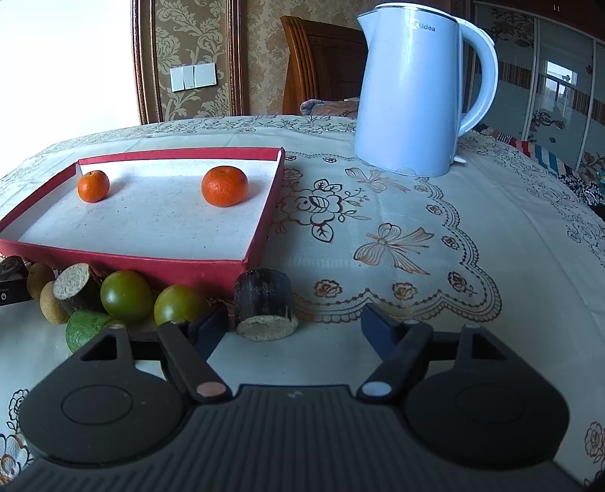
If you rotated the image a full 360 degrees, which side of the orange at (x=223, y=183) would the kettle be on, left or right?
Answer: right
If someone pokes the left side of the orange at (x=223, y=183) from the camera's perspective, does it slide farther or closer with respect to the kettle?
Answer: closer
